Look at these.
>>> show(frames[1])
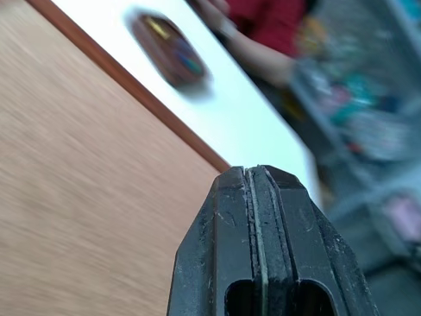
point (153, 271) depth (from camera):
0.166 metres
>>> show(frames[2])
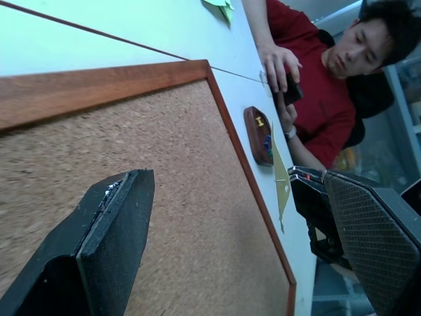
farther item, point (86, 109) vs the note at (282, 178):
The note at (282, 178)
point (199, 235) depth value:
0.177 metres
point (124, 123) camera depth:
0.142 metres
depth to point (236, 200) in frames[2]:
0.244 metres
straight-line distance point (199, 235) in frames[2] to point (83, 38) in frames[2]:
0.138 metres
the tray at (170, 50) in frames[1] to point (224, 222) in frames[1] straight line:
0.261 metres
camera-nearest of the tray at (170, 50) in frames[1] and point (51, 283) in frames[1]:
Point (51, 283) in frames[1]
